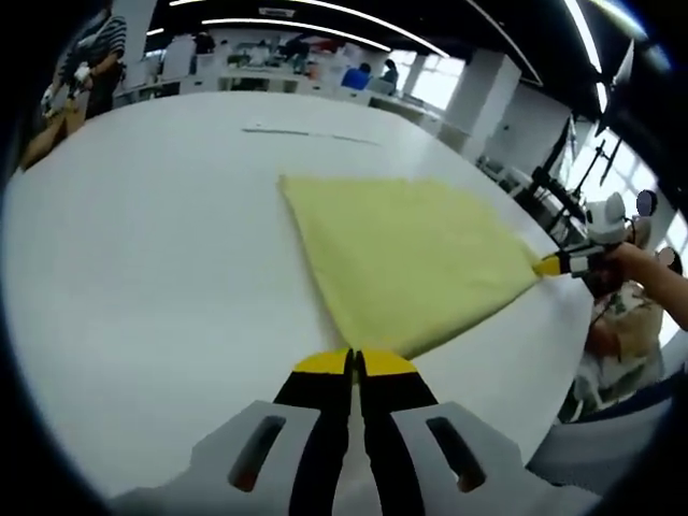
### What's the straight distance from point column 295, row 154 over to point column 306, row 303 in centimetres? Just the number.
25.4

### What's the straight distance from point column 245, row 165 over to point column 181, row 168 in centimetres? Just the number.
9.1

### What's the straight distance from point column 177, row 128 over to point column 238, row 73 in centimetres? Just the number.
212.0

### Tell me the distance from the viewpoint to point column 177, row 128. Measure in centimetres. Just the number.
30.6

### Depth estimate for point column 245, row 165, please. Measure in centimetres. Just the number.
25.6

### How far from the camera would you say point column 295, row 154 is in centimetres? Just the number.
31.4

